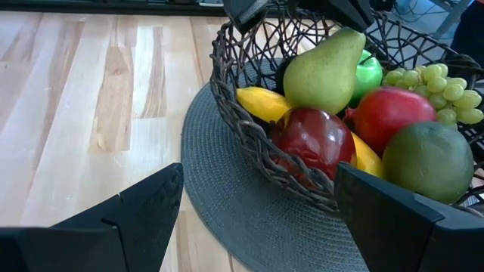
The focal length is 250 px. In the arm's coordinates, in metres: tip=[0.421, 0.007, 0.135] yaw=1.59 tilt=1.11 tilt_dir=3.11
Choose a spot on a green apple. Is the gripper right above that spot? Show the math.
Green apple: pixel (368, 69)
Spot straight below the gripper: (236, 266)
Gap right in the image ≈ 0.154 m
Gap up in the image ≈ 0.206 m
Image right, in the arm's axes = (cos(yaw), sin(yaw)) = (cos(1.59), sin(1.59)) = (-0.019, 1.000)
Image up, in the arm's axes = (-sin(yaw), cos(yaw)) = (-1.000, -0.019)
Move = gap right · image right + gap up · image up = 0.154 · (-0.019, 1.000) + 0.206 · (-1.000, -0.019) = (-0.209, 0.150) m
Goal = tip + move = (0.421, 0.007) + (-0.209, 0.150) = (0.212, 0.157) m
Distance to move = √((-0.209)² + 0.150²) = 0.257 m
Lined up (within 0.02 m)? 0.257 ≥ 0.02, so no
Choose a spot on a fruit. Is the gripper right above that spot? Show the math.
Fruit: pixel (427, 156)
Spot straight below the gripper: (236, 266)
Gap right in the image ≈ 0.140 m
Gap up in the image ≈ 0.056 m
Image right, in the arm's axes = (cos(yaw), sin(yaw)) = (cos(1.59), sin(1.59)) = (-0.019, 1.000)
Image up, in the arm's axes = (-sin(yaw), cos(yaw)) = (-1.000, -0.019)
Move = gap right · image right + gap up · image up = 0.140 · (-0.019, 1.000) + 0.056 · (-1.000, -0.019) = (-0.059, 0.139) m
Goal = tip + move = (0.421, 0.007) + (-0.059, 0.139) = (0.362, 0.146) m
Distance to move = √((-0.059)² + 0.139²) = 0.151 m
Lined up (within 0.02 m)? 0.151 ≥ 0.02, so no
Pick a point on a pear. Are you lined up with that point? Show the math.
Pear: pixel (320, 74)
Spot straight below the gripper: (236, 266)
Gap right in the image ≈ 0.077 m
Gap up in the image ≈ 0.161 m
Image right, in the arm's axes = (cos(yaw), sin(yaw)) = (cos(1.59), sin(1.59)) = (-0.019, 1.000)
Image up, in the arm's axes = (-sin(yaw), cos(yaw)) = (-1.000, -0.019)
Move = gap right · image right + gap up · image up = 0.077 · (-0.019, 1.000) + 0.161 · (-1.000, -0.019) = (-0.162, 0.074) m
Goal = tip + move = (0.421, 0.007) + (-0.162, 0.074) = (0.259, 0.081) m
Distance to move = √((-0.162)² + 0.074²) = 0.178 m
Lined up (within 0.02 m)? 0.178 ≥ 0.02, so no
